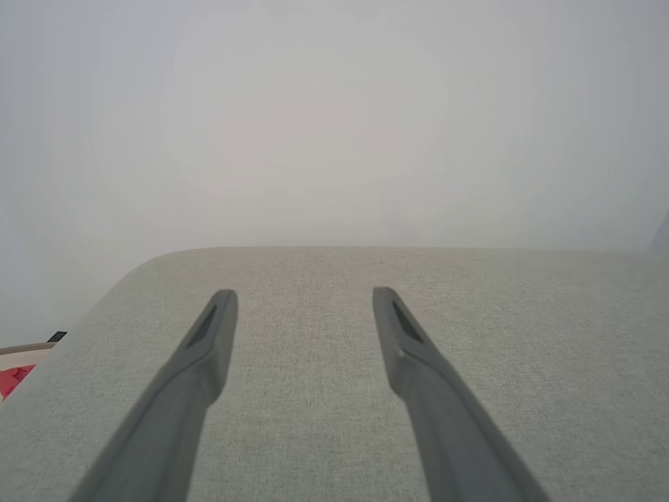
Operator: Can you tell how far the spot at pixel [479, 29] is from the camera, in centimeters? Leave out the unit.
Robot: 54.8
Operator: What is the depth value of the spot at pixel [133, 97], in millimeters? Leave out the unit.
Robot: 580
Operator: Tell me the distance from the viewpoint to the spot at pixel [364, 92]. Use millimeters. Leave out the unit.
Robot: 592
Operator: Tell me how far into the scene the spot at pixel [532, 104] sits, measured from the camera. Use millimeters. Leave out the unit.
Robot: 610
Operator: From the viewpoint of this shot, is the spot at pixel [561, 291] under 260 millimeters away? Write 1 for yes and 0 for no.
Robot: 0
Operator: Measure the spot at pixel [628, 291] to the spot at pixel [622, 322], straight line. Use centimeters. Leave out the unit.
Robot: 7.5
